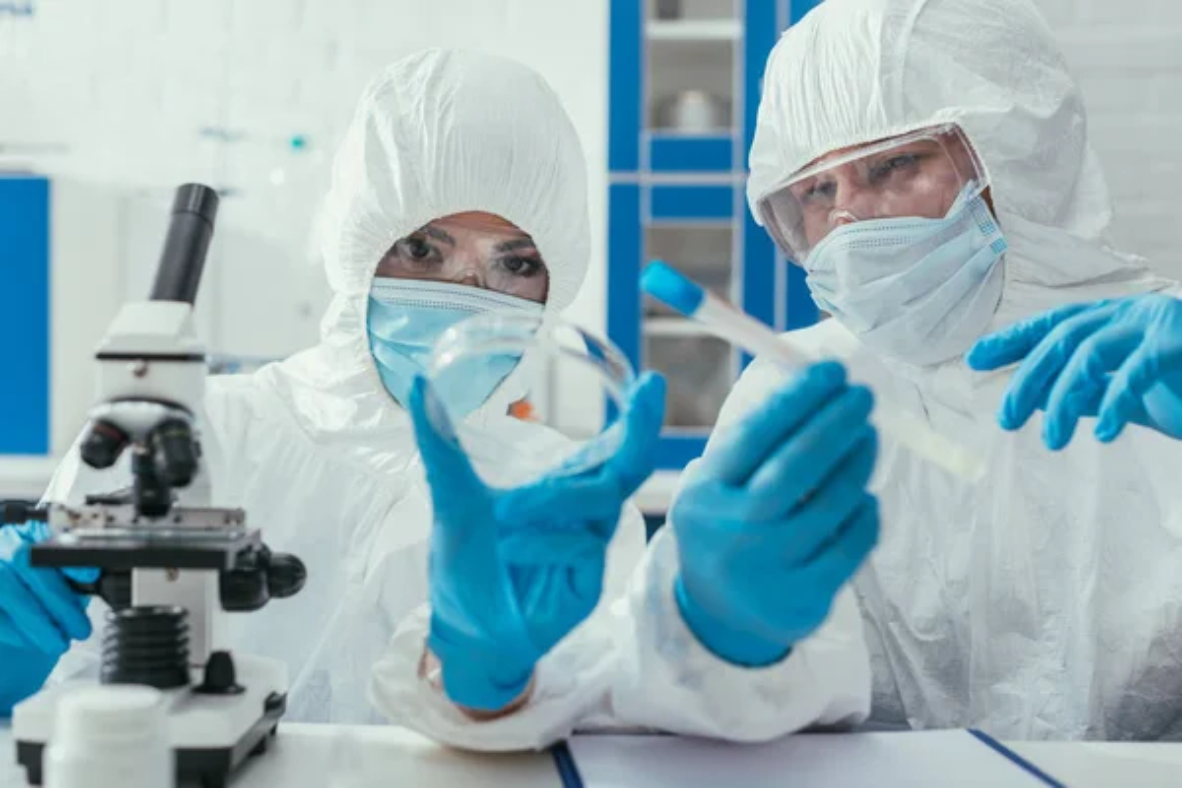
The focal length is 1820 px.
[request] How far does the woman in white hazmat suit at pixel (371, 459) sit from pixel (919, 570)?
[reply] Straight line: 0.37 metres.
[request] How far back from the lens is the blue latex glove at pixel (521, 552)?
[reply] Its depth is about 0.89 metres.
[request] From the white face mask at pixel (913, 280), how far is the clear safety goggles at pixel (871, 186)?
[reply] Roughly 0.08 metres in a straight line.
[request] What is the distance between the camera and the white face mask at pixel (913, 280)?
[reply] The white face mask at pixel (913, 280) sits about 1.22 metres away.
